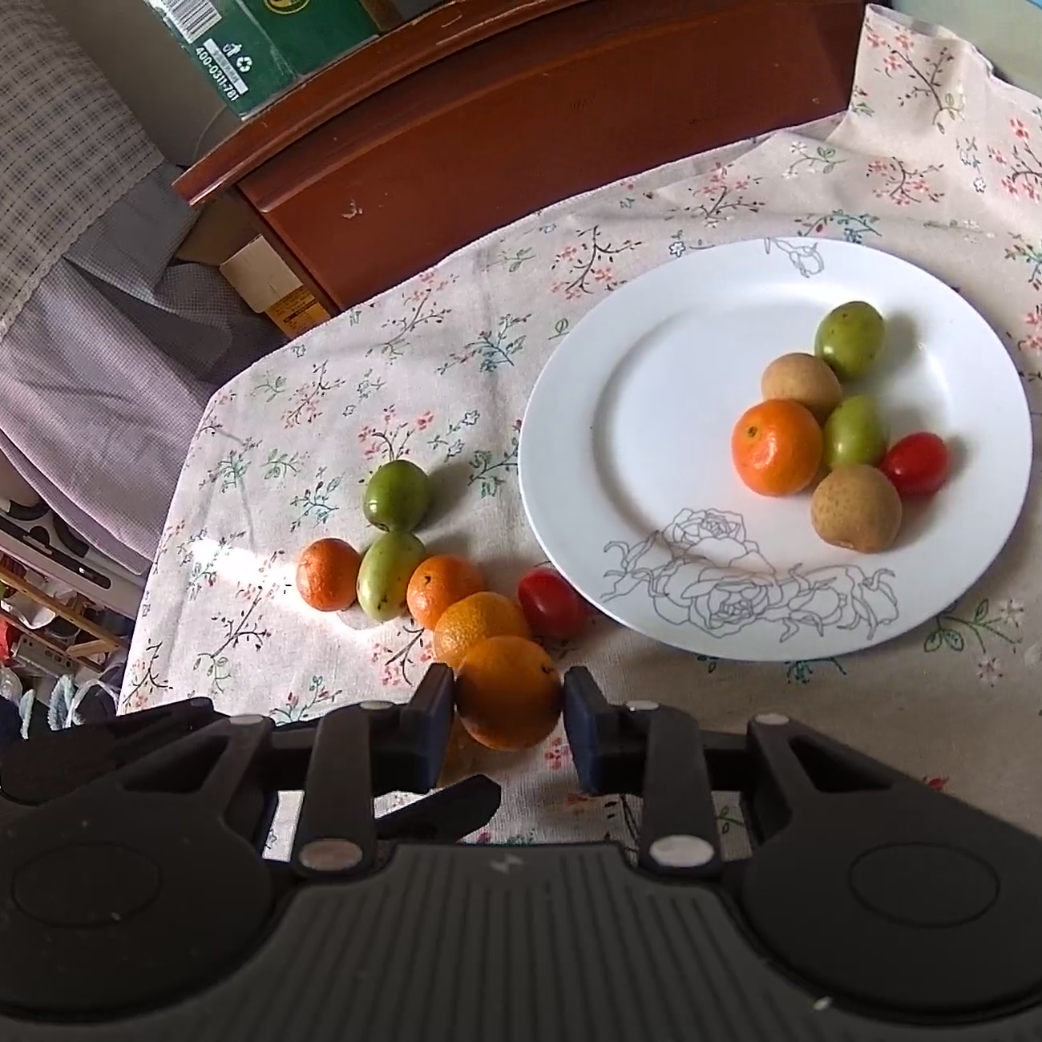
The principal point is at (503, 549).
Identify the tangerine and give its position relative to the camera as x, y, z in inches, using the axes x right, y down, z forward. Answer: (0.0, 1.5, 5.4)
